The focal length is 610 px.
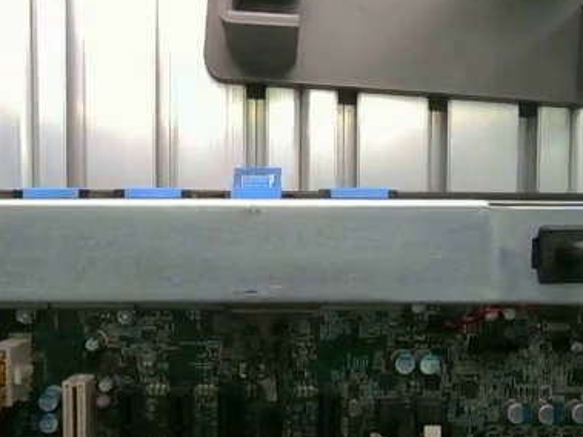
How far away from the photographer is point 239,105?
270mm

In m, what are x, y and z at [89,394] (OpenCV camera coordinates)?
(-0.081, 0.070, 0.234)

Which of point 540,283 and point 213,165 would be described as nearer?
point 540,283

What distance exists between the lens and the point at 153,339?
0.244 meters

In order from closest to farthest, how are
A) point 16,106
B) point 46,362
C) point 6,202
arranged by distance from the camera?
point 6,202 < point 46,362 < point 16,106

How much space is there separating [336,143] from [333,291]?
7.06 inches

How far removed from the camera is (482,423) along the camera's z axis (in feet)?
0.804

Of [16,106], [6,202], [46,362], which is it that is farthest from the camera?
[16,106]

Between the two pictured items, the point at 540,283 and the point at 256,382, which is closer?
the point at 540,283

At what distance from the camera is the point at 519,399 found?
0.246 metres

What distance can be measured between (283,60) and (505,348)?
15.0 cm

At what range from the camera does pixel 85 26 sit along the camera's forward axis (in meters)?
0.267

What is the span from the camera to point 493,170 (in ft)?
0.893

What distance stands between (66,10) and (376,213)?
222 mm

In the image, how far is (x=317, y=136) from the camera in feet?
0.887

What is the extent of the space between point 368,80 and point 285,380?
133mm

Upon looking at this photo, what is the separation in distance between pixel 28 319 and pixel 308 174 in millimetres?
133

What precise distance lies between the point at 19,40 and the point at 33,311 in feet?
0.387

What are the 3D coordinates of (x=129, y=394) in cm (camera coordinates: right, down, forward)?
(-6.5, 7.1, 23.7)

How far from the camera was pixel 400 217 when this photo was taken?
0.098 m

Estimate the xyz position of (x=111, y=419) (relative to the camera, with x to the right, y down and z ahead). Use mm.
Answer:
(-74, 83, 240)

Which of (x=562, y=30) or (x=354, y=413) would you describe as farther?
(x=562, y=30)

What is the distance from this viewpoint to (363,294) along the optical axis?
0.097 m
